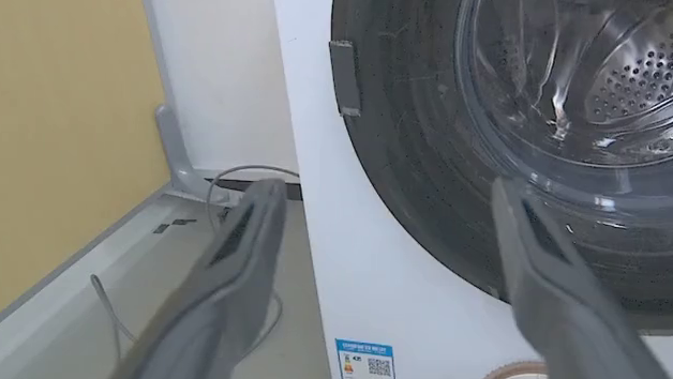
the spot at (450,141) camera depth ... 17.4 inches
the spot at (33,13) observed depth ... 33.6 inches
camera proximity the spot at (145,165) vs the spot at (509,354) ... the spot at (509,354)
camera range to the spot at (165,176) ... 46.9 inches
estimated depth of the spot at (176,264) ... 42.0 inches
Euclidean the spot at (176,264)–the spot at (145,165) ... 8.7 inches
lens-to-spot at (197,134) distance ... 47.7 inches
